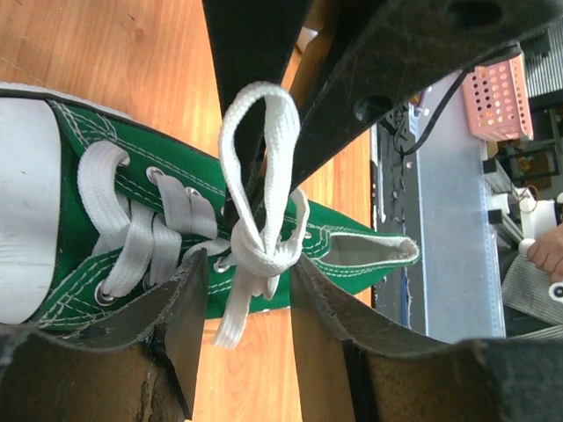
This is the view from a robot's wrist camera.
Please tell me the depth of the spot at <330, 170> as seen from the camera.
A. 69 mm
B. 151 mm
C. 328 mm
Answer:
C
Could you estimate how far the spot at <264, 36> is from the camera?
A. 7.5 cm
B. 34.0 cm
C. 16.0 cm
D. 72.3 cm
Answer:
A
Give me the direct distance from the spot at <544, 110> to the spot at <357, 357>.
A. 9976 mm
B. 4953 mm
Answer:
B
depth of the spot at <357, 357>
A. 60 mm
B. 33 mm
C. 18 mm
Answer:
A
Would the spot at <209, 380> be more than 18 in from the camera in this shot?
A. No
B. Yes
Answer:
A
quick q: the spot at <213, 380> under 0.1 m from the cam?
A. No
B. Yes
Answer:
A
